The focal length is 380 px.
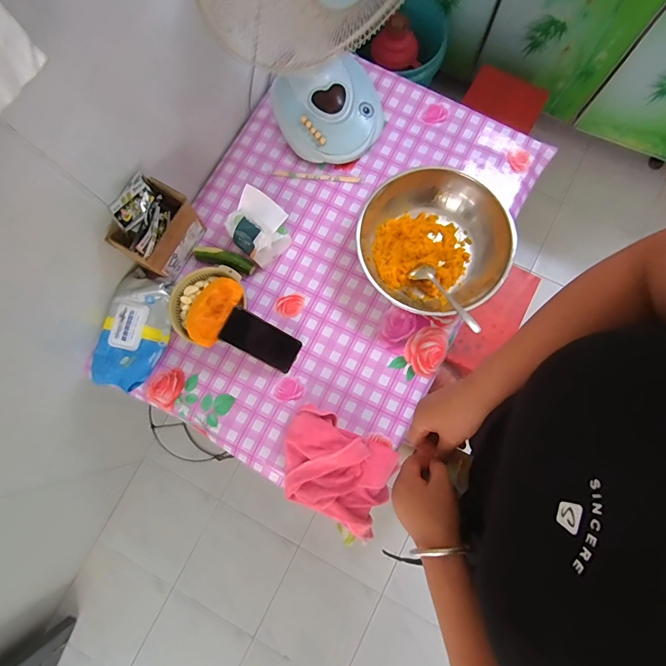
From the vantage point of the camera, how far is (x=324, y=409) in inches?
30.73

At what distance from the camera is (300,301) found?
83.1 centimetres

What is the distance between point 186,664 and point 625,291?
1472 millimetres

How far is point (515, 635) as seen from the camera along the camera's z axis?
0.819 feet

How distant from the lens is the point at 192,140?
915 millimetres

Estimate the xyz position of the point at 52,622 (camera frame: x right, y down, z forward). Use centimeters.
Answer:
(-90.3, 93.1, 123.6)

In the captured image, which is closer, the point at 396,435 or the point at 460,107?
the point at 396,435

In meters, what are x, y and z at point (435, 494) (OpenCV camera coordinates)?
(0.115, 0.182, 0.433)

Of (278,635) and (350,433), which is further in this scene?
(278,635)

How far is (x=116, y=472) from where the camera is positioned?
3.968ft

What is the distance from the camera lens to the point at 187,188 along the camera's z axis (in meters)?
0.933

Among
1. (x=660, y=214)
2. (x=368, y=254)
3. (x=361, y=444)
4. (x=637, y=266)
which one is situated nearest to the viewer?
(x=637, y=266)

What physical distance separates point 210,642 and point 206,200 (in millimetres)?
1263

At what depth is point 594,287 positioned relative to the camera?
0.379 metres

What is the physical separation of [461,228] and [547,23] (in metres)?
0.806

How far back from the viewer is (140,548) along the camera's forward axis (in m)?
1.228

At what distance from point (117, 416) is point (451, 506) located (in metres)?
1.160

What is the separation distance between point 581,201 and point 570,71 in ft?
1.473

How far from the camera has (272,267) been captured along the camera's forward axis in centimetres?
84.4

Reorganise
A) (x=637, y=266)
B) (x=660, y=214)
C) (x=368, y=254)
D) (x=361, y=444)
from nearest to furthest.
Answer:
(x=637, y=266) < (x=361, y=444) < (x=368, y=254) < (x=660, y=214)

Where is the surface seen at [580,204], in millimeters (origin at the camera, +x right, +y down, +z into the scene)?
(938, -488, 1459)

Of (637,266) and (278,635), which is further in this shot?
(278,635)

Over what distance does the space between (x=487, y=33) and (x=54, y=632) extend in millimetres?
2401
